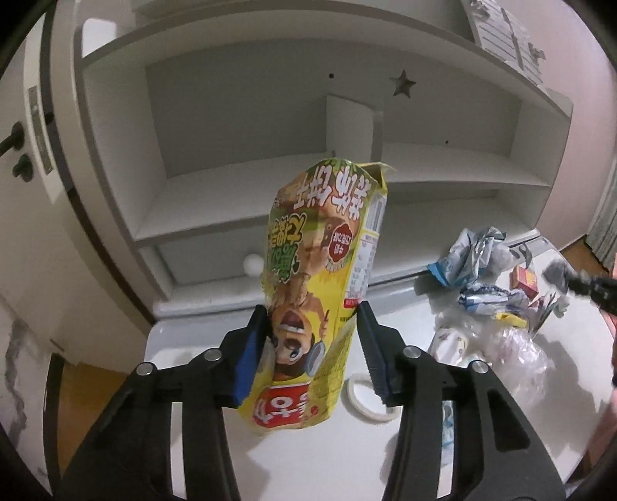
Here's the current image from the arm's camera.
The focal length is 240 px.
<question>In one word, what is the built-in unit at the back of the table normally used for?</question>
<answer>Storage</answer>
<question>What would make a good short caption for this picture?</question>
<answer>Gripper holding a snack packet</answer>
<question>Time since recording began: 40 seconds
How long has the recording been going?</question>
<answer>The recording has been going for 40 seconds.</answer>
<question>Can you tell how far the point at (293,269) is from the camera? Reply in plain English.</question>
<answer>The z-distance from the camera to the point at (293,269) is 9.8 centimetres.</answer>
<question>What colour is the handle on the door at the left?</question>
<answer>Black</answer>
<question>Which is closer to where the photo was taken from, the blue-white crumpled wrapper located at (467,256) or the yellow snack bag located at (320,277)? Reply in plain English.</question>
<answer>Between the blue-white crumpled wrapper located at (467,256) and the yellow snack bag located at (320,277), the one closer to the camera is the yellow snack bag.</answer>
